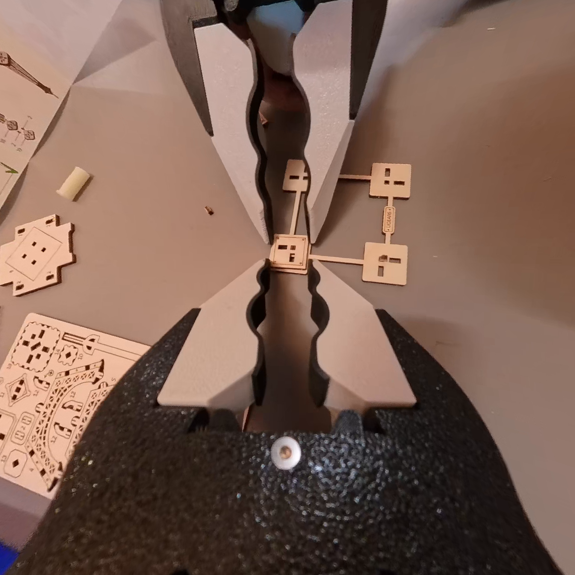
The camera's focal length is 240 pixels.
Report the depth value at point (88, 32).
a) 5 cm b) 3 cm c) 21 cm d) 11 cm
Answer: c
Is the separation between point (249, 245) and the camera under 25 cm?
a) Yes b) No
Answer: a
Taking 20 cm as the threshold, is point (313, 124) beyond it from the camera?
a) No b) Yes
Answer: a
